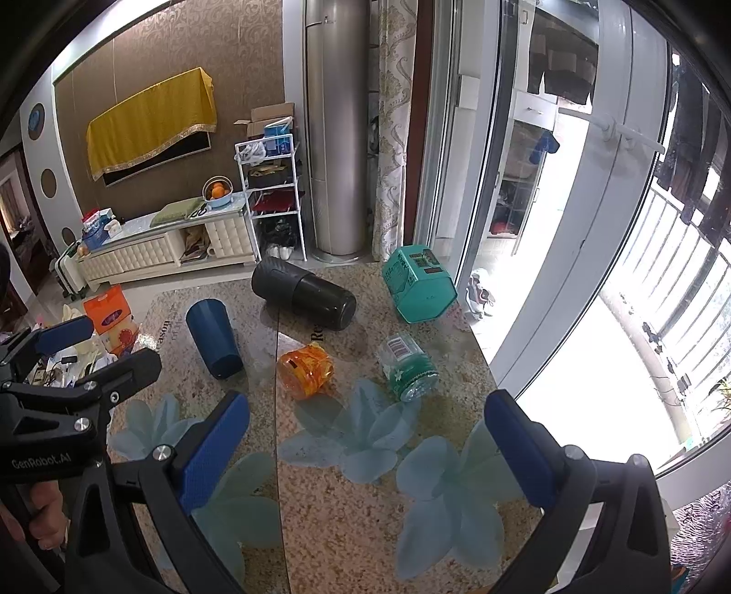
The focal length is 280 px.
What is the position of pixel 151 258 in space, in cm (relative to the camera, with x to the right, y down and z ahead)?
(-156.1, -38.2, 154.3)

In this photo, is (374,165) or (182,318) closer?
(182,318)

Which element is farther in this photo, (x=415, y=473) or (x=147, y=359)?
(x=415, y=473)

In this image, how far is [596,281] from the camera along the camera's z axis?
448 millimetres

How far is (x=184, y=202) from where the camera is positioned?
59.13 inches

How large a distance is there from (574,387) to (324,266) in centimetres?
167.3

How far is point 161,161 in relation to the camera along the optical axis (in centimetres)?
136.8

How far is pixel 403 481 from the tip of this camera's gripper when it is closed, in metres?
0.239

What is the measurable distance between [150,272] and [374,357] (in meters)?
2.044

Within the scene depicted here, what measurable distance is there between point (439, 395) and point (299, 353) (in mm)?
202

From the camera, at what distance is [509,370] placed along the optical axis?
2.711 feet

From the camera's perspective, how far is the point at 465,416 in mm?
353

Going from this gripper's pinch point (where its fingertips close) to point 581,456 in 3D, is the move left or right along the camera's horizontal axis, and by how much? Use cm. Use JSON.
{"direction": "right", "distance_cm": 6.5}

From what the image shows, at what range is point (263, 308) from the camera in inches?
19.11

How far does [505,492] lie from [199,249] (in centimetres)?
211.4

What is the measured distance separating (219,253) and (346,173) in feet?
3.190

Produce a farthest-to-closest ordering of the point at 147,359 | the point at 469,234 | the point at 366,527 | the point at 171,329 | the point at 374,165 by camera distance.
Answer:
the point at 374,165 > the point at 469,234 > the point at 171,329 > the point at 366,527 > the point at 147,359

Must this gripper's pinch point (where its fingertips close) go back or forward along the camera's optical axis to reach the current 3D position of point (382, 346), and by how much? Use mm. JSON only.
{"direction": "forward", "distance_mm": 241}

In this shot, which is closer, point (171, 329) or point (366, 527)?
point (366, 527)

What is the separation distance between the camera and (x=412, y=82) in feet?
3.289

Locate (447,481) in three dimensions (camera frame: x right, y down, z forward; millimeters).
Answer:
(97, 210, 291)

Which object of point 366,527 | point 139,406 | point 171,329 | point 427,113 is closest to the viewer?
point 366,527

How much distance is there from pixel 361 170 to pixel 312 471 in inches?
61.19

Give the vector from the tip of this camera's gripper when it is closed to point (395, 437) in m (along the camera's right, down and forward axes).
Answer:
(0.033, 0.126, 0.205)

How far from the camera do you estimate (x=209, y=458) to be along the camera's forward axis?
0.234 ft

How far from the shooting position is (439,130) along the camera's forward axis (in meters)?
1.219

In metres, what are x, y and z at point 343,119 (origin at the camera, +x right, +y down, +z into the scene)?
(-0.132, -0.998, 1.202)
